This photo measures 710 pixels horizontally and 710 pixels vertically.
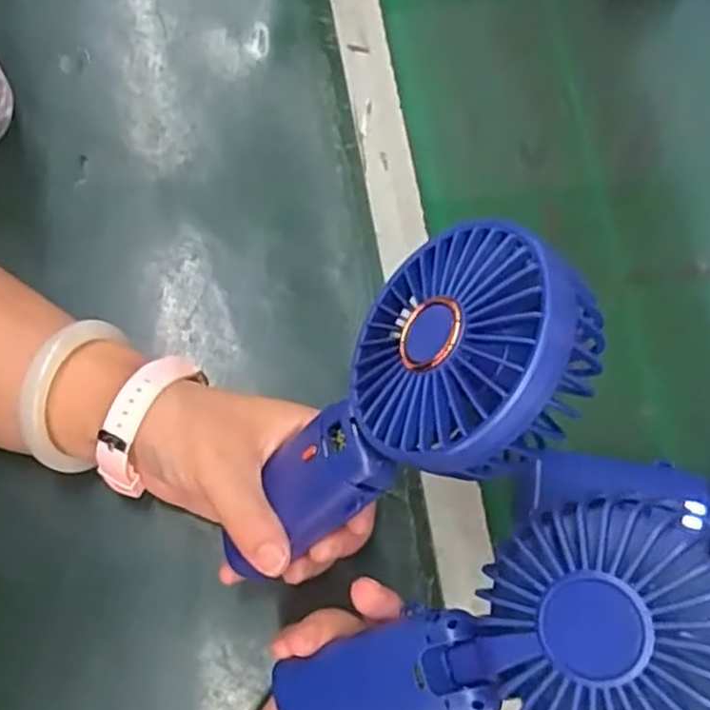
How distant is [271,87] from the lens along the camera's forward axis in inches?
17.80

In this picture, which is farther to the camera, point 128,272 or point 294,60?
point 294,60

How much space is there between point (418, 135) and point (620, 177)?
0.121 metres

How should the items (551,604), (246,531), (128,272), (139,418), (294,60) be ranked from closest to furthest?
(551,604)
(246,531)
(139,418)
(128,272)
(294,60)

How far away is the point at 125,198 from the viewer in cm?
43.0

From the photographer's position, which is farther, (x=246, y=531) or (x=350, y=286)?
(x=350, y=286)

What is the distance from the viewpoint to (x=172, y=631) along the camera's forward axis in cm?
36.3

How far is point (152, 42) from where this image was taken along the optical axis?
18.20 inches

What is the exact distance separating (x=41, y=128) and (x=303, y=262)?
0.178 meters

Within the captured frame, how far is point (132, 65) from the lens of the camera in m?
0.454

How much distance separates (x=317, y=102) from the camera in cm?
45.1

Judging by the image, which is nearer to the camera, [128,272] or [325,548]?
[325,548]

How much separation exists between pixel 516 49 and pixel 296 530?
0.352 metres

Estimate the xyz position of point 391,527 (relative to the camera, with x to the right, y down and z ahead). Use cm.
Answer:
(1.8, 9.2, 39.5)

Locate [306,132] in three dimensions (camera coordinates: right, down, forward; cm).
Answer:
(-3.0, -12.8, 44.5)

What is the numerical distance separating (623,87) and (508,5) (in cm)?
9.2

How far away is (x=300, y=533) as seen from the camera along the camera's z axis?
1.015ft

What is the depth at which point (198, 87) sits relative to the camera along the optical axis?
451 mm

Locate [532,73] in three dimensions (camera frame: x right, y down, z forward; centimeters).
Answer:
(10.6, -17.2, 50.0)

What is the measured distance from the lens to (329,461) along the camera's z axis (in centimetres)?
29.8

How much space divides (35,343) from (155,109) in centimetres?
18.0

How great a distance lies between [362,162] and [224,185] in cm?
8.4

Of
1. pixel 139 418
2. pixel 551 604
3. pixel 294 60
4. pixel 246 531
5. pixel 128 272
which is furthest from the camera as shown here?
pixel 294 60
